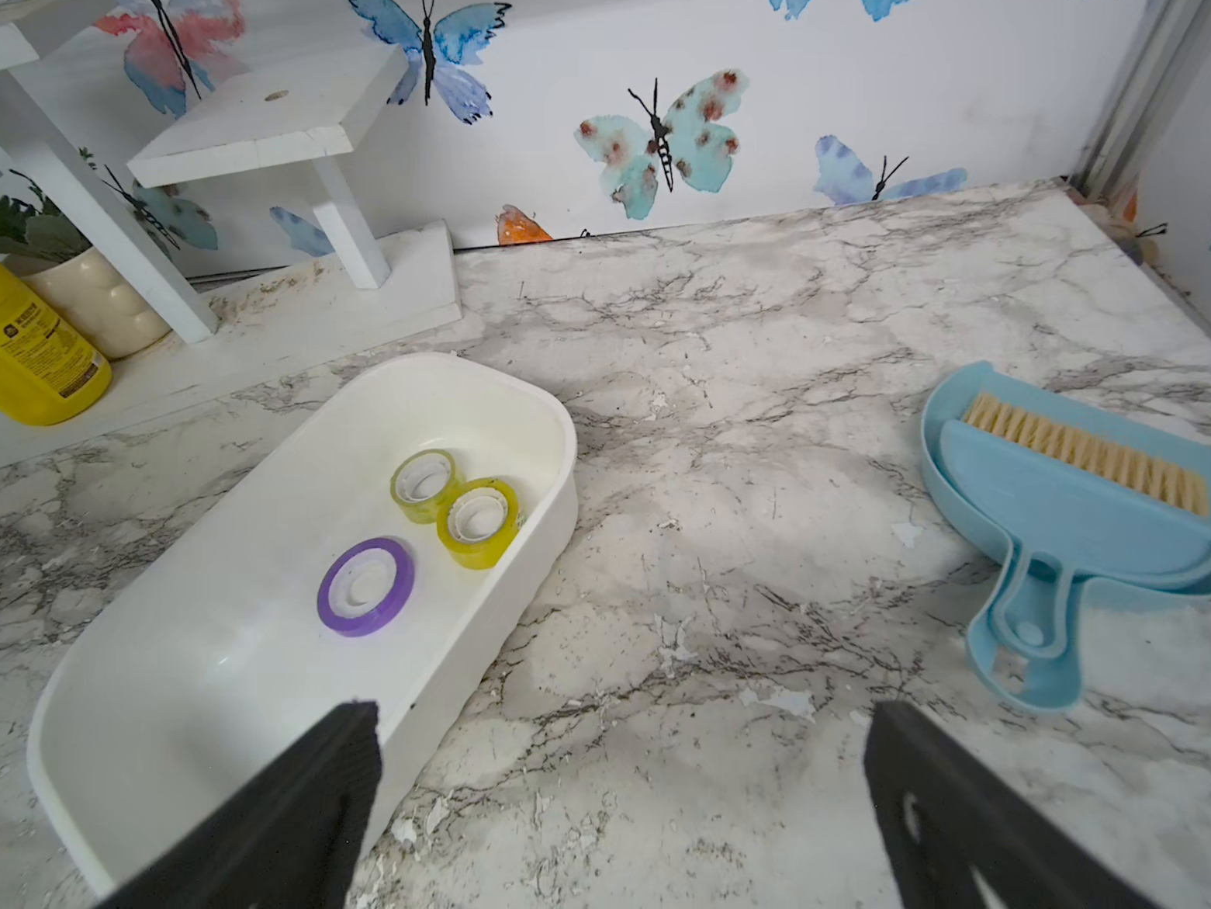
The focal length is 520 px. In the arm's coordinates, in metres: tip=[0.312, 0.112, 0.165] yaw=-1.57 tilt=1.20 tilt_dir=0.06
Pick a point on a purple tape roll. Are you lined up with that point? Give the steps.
Purple tape roll: at (379, 561)
Where the gripper would land if lowered vertically: (667, 851)
Offset right in the picture ≈ -0.157 m
Offset up in the picture ≈ 0.126 m
Picture right, in the arm's axes = (cos(yaw), sin(yaw)) = (cos(-1.57), sin(-1.57)) = (0.001, -1.000)
Picture up, in the arm's axes = (-sin(yaw), cos(yaw)) = (1.000, 0.001)
Move = offset right × picture right + offset up × picture up = -0.157 × (0.001, -1.000) + 0.126 × (1.000, 0.001) = (0.126, 0.157) m
Goal = tip + move = (0.312, 0.112) + (0.126, 0.157) = (0.438, 0.269) m
Length of the move = √(0.126² + 0.157²) = 0.201 m
Lined up (within 0.02 m)? 0.201 ≥ 0.02, so no
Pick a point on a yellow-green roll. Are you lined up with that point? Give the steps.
Yellow-green roll: at (426, 480)
Where the gripper would land if lowered vertically: (667, 851)
Offset right in the picture ≈ -0.134 m
Offset up in the picture ≈ 0.170 m
Picture right, in the arm's axes = (cos(yaw), sin(yaw)) = (cos(-1.57), sin(-1.57)) = (0.001, -1.000)
Picture up, in the arm's axes = (-sin(yaw), cos(yaw)) = (1.000, 0.001)
Move = offset right × picture right + offset up × picture up = -0.134 × (0.001, -1.000) + 0.170 × (1.000, 0.001) = (0.170, 0.134) m
Goal = tip + move = (0.312, 0.112) + (0.170, 0.134) = (0.482, 0.246) m
Length of the move = √(0.170² + 0.134²) = 0.216 m
Lined up (within 0.02 m)? 0.216 ≥ 0.02, so no
